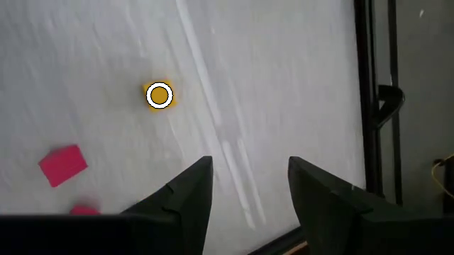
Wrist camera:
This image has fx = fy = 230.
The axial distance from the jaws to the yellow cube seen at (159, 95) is 6.3 in.
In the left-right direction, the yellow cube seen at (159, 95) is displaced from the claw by 3.3 in to the left.
